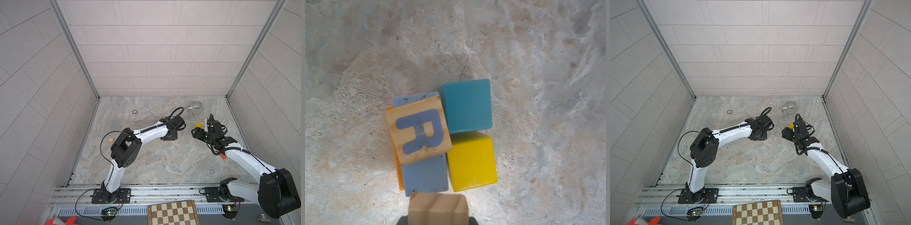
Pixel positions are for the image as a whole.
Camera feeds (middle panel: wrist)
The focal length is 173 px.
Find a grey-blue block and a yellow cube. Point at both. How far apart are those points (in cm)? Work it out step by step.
Grey-blue block: pixel (427, 183), depth ≈ 11.1 cm
Yellow cube: pixel (472, 160), depth ≈ 11.1 cm
Gap across the image ≈ 3.2 cm
Depth gap = 11.1 − 11.1 = 0.0 cm
Straight-line distance = √(gap across the image² + depth gap²) = √(3.2² + 0.0²) = 3.2 cm
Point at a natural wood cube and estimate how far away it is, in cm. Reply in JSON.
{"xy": [436, 207], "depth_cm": 8.4}
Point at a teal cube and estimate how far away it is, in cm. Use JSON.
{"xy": [467, 105], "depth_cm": 10.7}
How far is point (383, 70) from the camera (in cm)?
12.9
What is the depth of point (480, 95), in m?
0.107
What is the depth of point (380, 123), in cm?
13.4
